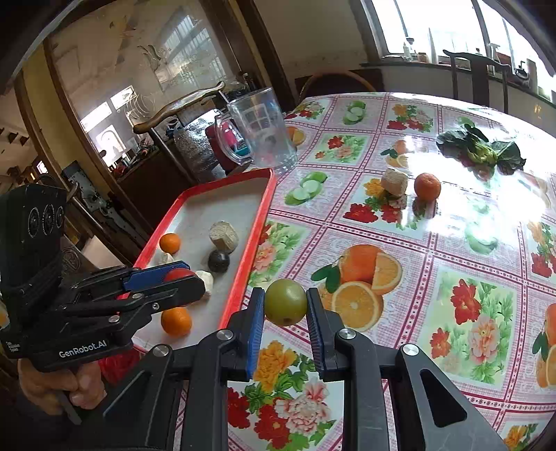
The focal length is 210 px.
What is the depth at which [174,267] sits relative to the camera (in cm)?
16.2

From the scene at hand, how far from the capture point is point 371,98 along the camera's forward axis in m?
0.381

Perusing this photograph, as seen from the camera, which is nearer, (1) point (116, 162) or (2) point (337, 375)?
(2) point (337, 375)

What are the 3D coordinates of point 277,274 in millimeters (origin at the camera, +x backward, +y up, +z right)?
(-224, -38, -6)

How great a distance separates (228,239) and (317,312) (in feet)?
0.609

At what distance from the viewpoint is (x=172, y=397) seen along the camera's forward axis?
53 millimetres

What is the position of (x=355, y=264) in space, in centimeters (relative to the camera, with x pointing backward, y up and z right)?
(-20.0, -2.5, 7.1)

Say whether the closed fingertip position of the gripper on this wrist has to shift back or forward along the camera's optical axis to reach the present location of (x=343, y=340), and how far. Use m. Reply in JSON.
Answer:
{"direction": "back", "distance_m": 0.055}

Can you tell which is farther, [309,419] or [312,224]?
[312,224]

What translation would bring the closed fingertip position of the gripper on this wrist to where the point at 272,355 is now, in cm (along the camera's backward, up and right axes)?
(-3.5, -6.4, -1.0)

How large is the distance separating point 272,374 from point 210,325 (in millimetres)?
86

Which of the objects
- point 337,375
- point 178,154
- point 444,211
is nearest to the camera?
point 337,375

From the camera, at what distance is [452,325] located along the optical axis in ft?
0.405

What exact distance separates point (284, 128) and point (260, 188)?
111mm

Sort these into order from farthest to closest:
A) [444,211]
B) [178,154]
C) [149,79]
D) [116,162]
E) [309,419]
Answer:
[149,79]
[116,162]
[178,154]
[444,211]
[309,419]

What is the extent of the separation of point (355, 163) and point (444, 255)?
0.208 m

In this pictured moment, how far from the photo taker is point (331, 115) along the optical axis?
415 mm

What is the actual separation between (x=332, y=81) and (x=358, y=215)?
1703 mm

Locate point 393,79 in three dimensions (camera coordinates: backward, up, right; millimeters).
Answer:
(-1054, 1134, 785)

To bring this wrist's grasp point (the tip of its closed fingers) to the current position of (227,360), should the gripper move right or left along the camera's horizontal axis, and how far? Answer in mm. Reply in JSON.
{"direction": "left", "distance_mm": 22}

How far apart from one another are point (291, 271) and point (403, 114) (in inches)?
15.29

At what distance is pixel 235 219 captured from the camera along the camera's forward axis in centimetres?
31.3

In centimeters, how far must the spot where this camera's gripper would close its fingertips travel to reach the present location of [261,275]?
10.3

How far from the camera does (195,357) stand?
64 millimetres

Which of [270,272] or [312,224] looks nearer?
[270,272]

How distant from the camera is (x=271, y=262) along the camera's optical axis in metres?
0.237

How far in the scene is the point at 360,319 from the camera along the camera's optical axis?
0.529 feet
